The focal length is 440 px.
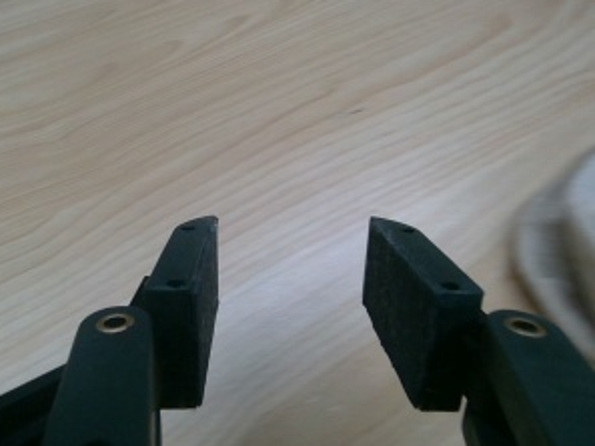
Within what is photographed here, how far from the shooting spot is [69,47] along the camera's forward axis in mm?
259

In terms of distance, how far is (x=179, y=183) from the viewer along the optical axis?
196mm

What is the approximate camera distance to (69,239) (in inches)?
6.93

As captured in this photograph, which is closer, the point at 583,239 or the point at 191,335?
the point at 191,335

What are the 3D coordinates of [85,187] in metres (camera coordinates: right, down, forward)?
(-0.099, -0.017, 0.193)

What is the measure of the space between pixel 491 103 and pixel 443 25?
7.6 centimetres

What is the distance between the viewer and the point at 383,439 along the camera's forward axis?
0.138 metres

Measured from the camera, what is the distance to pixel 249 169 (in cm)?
20.3

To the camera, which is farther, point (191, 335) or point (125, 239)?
point (125, 239)

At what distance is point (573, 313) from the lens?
0.167m

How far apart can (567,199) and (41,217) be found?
23.0 centimetres

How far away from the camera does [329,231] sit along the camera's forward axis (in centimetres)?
18.4

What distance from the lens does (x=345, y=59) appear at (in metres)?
0.257

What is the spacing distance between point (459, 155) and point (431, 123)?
0.024 metres

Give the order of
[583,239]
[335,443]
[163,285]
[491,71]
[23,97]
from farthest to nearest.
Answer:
1. [491,71]
2. [23,97]
3. [583,239]
4. [335,443]
5. [163,285]

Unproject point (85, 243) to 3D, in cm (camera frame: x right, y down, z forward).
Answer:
(-9.0, 0.8, 17.5)

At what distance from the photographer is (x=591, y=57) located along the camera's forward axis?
264 mm

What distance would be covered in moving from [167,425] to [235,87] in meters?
0.175

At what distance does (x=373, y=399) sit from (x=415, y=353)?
0.234 ft

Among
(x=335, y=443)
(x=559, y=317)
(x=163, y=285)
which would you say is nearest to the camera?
(x=163, y=285)

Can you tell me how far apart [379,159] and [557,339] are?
0.148 m

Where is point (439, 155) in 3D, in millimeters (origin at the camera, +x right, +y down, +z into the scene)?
(66, -32, 213)

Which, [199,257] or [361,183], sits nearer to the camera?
[199,257]
